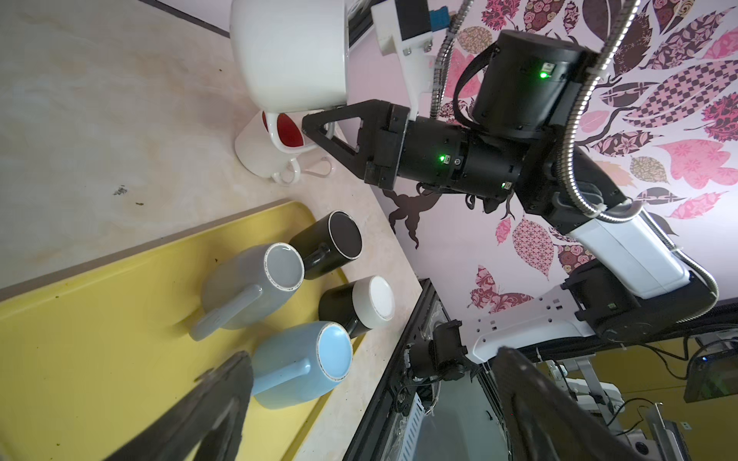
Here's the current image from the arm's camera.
the handle near (219, 315) L/R of the jaws ... left
horizontal and vertical end effector correction for the white mug near (288, 35) (cm) ... 6.3 to the left; 11.7 up
the tray near (101, 360) along-axis distance ahead of gripper (cm) ... 8.2
sideways offset of the tray near (101, 360) from fingertips (cm) ... 22.8 to the left
depth at the handle near (219, 315) (cm) ... 25.0
